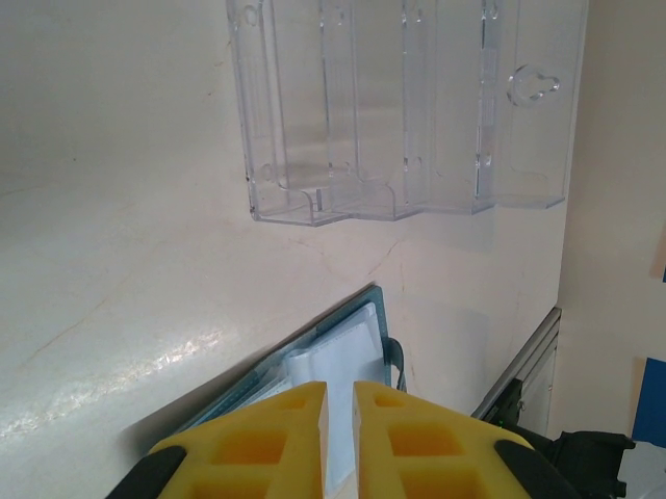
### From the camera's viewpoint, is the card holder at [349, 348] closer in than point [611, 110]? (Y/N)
Y

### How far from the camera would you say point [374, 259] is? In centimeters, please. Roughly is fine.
25 centimeters

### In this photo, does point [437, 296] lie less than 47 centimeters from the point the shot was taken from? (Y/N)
Y

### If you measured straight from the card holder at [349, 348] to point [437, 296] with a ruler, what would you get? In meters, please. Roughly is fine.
0.12 meters

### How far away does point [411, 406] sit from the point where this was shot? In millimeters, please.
75 millimeters

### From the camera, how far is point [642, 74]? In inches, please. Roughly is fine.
21 inches

